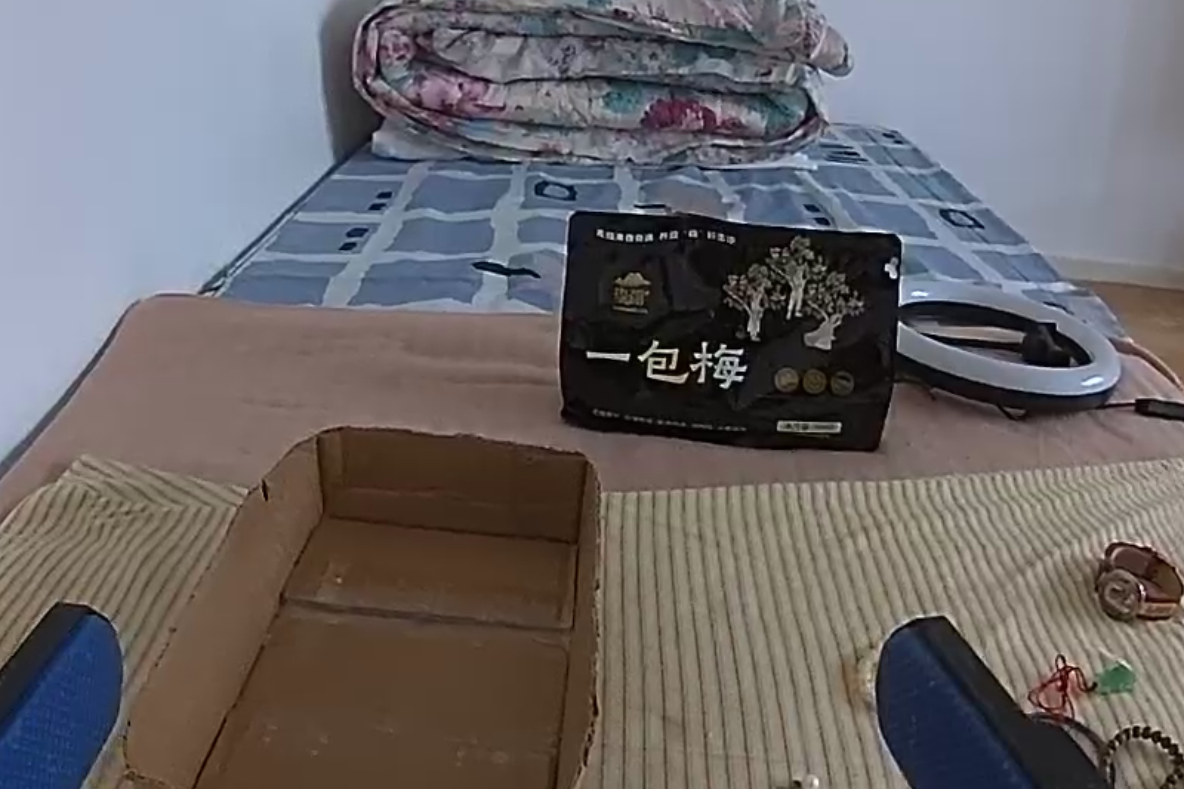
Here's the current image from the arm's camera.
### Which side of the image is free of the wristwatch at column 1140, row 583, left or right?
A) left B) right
A) left

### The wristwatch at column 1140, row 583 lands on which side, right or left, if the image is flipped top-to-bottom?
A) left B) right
B) right

